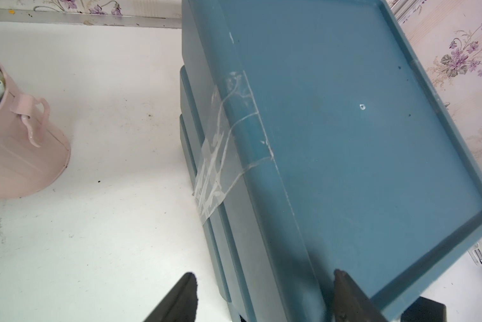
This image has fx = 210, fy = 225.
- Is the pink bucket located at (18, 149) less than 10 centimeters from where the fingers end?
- No.
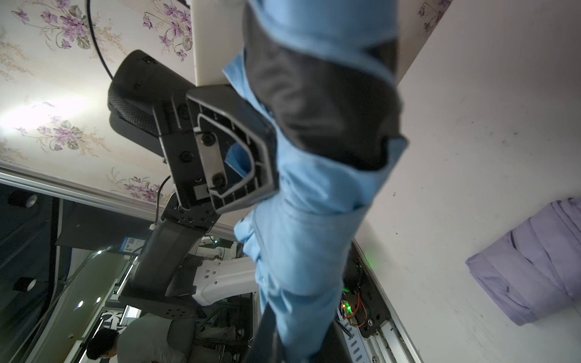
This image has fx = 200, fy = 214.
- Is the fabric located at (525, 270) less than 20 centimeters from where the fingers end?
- No.
